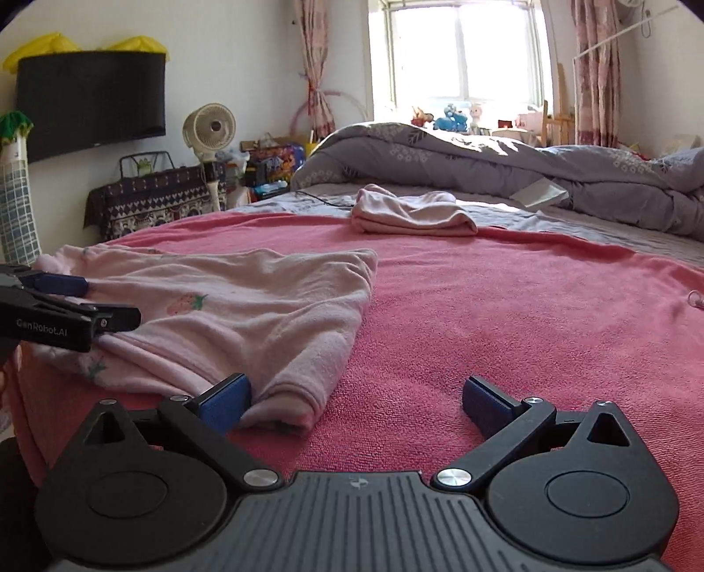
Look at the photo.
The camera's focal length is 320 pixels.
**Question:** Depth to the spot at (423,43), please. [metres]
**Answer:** 2.483 metres or so.

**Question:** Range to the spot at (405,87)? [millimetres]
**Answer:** Roughly 2781 millimetres from the viewpoint.

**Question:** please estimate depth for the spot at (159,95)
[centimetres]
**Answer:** Roughly 127.7 centimetres.

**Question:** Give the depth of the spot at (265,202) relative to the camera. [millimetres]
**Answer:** It's roughly 843 millimetres from the lens.

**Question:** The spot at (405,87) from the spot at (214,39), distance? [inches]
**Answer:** Approximately 76.5 inches.

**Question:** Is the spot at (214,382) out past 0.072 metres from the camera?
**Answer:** yes

